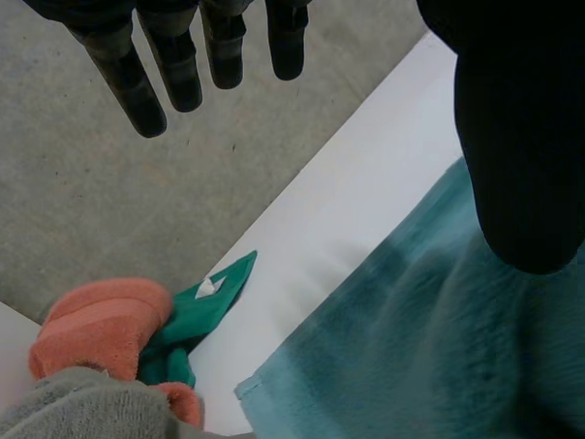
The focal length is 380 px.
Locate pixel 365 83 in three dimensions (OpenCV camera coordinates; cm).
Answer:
(11.9, -22.0, 61.4)

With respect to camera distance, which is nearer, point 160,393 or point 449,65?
point 160,393

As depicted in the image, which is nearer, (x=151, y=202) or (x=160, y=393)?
(x=160, y=393)

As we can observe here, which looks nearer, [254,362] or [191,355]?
[254,362]

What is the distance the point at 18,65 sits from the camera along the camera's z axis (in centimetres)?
46.5

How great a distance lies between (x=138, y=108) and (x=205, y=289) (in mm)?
380

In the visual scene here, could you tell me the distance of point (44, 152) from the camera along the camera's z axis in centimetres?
48.8

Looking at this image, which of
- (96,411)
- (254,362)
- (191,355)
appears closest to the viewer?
(96,411)

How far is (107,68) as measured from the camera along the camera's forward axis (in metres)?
0.12

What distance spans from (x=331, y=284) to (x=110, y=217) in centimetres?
36.2

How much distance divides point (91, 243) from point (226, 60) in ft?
1.53

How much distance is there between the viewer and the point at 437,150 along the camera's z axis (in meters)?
0.33

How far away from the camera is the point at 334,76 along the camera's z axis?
59.5 centimetres

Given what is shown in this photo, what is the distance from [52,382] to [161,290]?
0.15 meters

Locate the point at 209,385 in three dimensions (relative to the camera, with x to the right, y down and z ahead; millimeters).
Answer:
(-72, 144, 328)

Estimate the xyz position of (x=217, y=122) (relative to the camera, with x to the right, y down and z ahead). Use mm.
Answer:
(-108, -140, 550)

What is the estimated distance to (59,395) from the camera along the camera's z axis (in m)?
0.26

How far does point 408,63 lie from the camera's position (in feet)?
1.91

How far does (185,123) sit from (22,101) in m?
0.19

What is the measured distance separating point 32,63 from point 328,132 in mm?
405

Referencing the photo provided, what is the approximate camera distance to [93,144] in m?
0.51

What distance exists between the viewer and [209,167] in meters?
0.56

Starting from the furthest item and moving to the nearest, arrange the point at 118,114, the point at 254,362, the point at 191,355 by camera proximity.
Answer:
the point at 118,114 > the point at 191,355 > the point at 254,362
